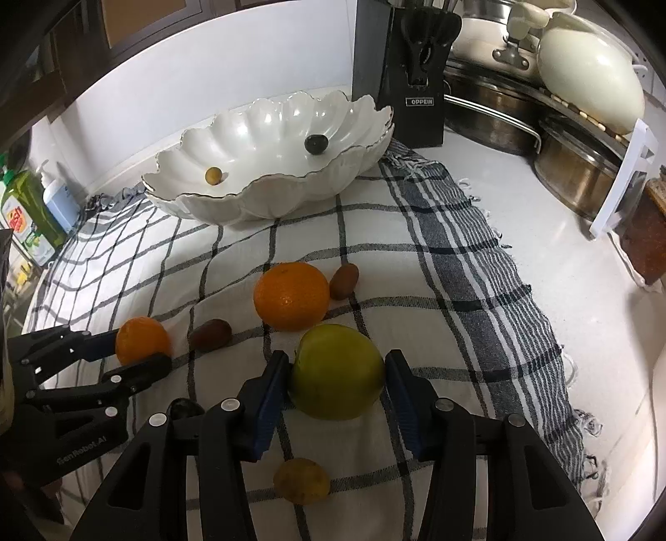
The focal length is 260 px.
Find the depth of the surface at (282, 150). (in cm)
approx. 30.9 centimeters
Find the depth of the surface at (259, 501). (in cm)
approx. 10.2 centimeters
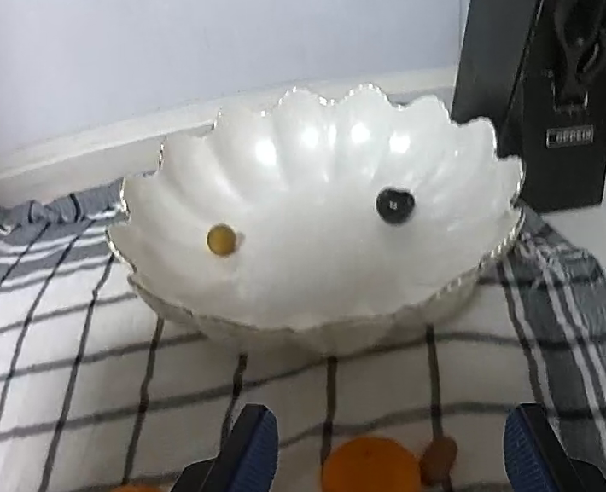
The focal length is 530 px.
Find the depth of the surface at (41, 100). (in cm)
approx. 47.9 centimeters
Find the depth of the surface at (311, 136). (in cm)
approx. 46.0 centimeters
